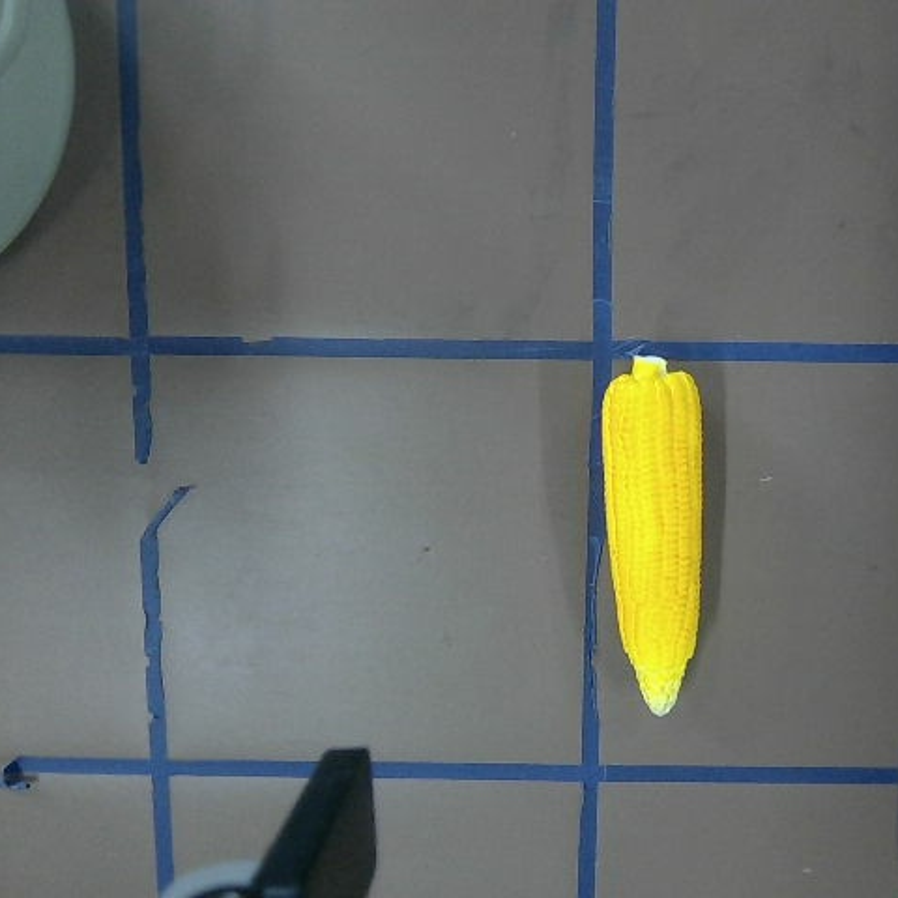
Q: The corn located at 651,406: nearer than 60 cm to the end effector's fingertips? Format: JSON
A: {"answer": true}
